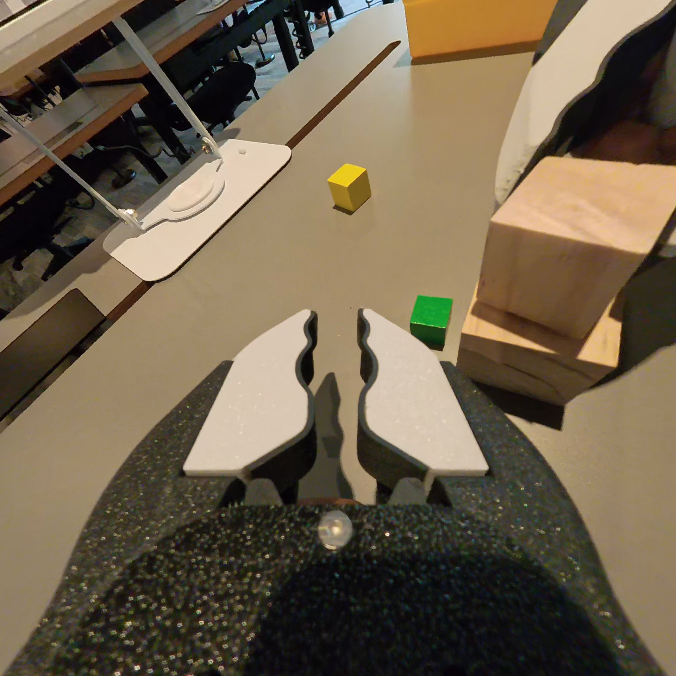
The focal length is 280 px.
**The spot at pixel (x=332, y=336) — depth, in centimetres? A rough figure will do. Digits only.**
20

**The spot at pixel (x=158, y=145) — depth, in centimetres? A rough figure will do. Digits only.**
286

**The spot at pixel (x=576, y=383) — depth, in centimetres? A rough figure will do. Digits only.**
11

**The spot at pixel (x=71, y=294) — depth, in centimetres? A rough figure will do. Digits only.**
32

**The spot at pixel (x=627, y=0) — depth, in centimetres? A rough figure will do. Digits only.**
10

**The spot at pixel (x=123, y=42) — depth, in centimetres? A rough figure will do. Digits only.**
150

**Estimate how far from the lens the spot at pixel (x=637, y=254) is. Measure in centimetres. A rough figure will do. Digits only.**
7

